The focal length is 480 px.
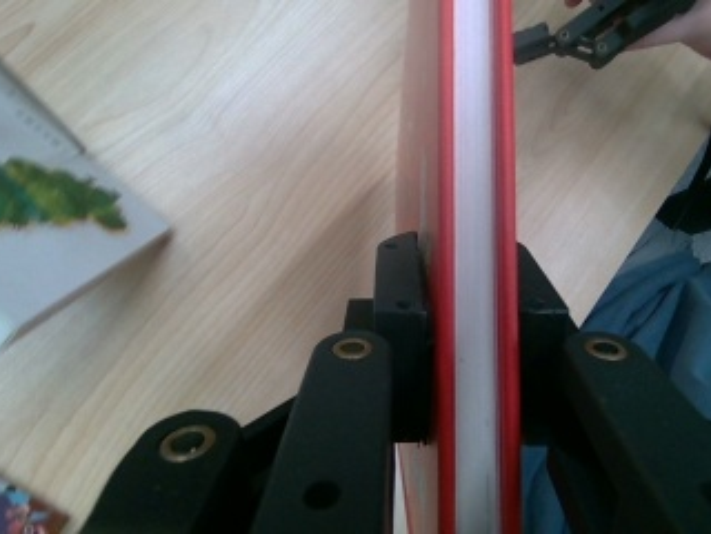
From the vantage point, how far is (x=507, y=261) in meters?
0.072

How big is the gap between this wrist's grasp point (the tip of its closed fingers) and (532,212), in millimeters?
298

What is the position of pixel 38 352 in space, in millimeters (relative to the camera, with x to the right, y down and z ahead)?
(-177, 48, 285)

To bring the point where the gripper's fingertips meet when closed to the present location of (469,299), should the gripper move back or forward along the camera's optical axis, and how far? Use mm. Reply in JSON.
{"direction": "back", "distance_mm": 39}

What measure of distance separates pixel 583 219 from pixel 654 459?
383mm

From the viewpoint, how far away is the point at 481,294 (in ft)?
0.237

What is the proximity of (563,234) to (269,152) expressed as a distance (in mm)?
242

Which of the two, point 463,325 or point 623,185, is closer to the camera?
point 463,325

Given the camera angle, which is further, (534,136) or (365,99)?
(534,136)

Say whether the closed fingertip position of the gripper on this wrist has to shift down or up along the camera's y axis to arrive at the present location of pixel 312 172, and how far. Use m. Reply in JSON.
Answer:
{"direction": "up", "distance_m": 0.070}

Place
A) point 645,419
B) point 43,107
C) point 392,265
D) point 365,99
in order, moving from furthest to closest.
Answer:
point 365,99
point 43,107
point 392,265
point 645,419

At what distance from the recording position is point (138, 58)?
0.303 metres

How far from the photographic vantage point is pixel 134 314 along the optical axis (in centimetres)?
29.9

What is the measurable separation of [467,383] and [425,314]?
1.3 centimetres

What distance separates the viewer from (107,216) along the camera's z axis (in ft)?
0.852

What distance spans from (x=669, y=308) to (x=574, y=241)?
0.337 feet

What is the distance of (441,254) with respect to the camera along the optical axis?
0.242 feet

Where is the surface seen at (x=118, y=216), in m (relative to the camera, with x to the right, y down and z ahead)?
(-0.125, -0.027, 0.266)

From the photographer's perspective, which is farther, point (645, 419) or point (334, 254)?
point (334, 254)

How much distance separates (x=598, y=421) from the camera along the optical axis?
59 millimetres

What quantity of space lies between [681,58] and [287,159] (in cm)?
38.9

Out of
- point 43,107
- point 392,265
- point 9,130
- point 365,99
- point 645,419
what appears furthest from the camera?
point 365,99

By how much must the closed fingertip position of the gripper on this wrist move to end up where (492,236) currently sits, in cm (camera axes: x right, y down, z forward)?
(0.0, -1.1, -3.8)

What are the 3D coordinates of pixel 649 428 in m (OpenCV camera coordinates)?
(0.035, 0.019, 0.054)

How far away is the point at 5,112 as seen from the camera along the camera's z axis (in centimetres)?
25.8

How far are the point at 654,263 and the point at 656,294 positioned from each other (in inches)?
1.41

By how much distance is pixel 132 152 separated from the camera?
0.987 ft
